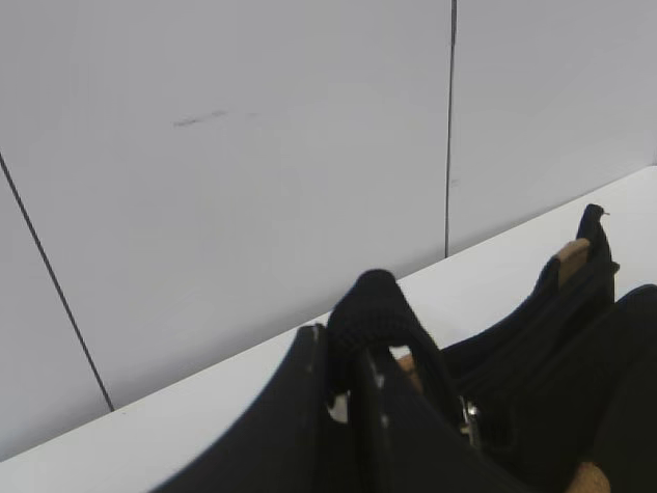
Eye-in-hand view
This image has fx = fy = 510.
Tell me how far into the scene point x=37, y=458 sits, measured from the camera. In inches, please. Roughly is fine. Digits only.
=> 16
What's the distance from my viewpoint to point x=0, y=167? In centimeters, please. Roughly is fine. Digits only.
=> 34
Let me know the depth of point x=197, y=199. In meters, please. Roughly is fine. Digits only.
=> 0.42
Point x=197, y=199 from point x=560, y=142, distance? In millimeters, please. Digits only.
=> 439
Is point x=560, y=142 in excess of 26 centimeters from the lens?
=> yes
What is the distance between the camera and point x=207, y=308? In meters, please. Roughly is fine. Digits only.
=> 0.47
